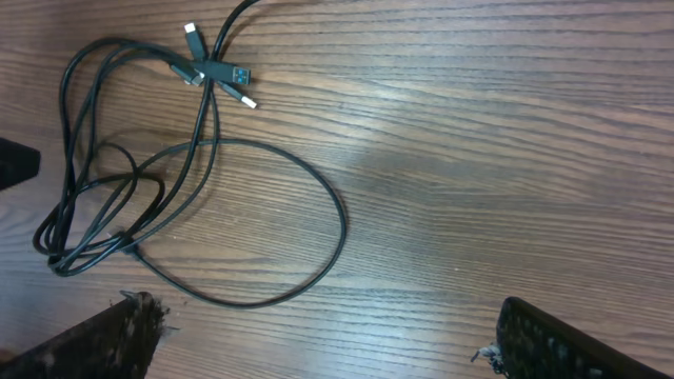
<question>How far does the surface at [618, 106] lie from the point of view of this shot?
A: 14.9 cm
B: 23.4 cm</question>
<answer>B</answer>
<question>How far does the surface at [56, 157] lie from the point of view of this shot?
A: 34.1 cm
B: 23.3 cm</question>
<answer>A</answer>
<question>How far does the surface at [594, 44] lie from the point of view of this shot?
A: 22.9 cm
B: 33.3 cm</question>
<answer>A</answer>
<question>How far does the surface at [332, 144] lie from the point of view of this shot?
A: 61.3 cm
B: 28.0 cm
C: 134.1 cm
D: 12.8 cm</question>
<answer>B</answer>
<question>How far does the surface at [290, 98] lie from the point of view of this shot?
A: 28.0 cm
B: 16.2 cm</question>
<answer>A</answer>
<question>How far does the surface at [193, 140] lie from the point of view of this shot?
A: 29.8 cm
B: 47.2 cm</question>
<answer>A</answer>
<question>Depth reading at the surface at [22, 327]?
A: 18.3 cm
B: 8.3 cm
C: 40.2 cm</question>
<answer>C</answer>
